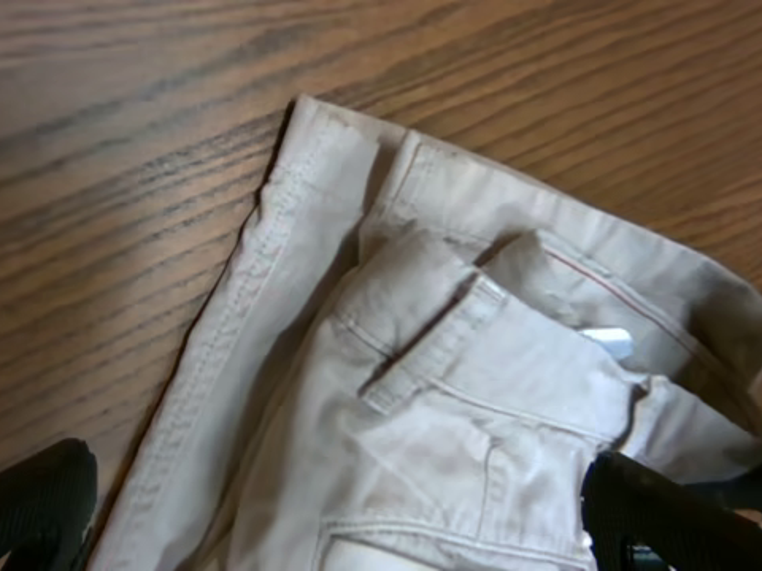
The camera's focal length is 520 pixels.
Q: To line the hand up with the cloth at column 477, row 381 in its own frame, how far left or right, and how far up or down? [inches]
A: right: 1.9 inches, down: 1.5 inches
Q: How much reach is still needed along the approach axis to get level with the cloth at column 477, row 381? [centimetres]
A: 8.0 centimetres
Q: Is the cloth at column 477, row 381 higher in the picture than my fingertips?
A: yes
